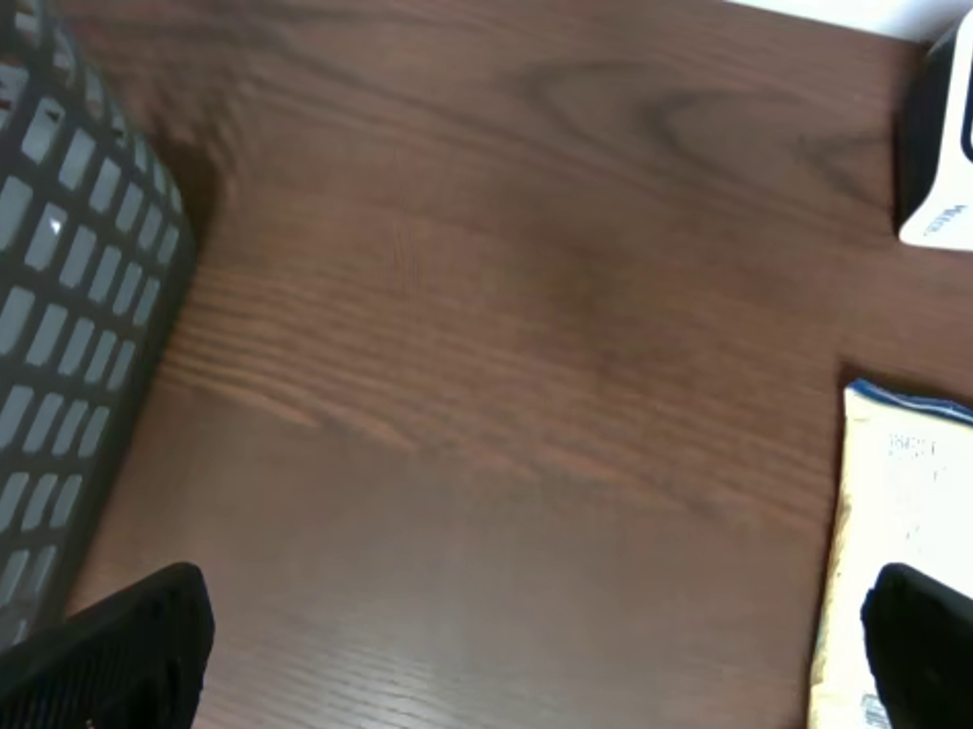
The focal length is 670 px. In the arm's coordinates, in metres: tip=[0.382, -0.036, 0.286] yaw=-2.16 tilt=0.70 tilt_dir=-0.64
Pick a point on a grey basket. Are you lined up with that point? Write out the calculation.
Grey basket: pixel (29, 239)
Where the gripper would land if lowered vertically: (503, 555)
Offset right in the image ≈ -0.190 m
Offset up in the image ≈ 0.120 m
Image right, in the arm's axes = (cos(yaw), sin(yaw)) = (cos(-2.16), sin(-2.16)) = (-0.556, -0.831)
Image up, in the arm's axes = (-sin(yaw), cos(yaw)) = (0.831, -0.556)
Move = offset right × image right + offset up × image up = -0.190 × (-0.556, -0.831) + 0.120 × (0.831, -0.556) = (0.205, 0.091) m
Target = tip + move = (0.382, -0.036) + (0.205, 0.091) = (0.587, 0.055) m
Distance to move = √(0.205² + 0.091²) = 0.224 m
Lined up (within 0.02 m)? 0.224 ≥ 0.02, so no
